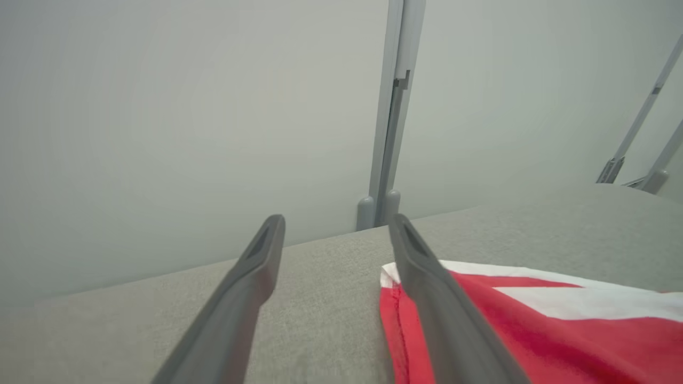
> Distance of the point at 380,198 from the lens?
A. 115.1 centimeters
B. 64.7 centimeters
B
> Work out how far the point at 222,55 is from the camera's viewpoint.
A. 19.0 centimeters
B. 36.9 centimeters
B
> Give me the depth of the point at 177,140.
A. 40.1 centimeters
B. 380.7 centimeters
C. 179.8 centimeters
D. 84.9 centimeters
A
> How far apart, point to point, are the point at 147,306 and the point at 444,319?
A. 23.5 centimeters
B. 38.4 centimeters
A
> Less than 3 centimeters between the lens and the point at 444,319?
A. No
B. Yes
A
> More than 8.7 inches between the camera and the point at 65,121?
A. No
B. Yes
B
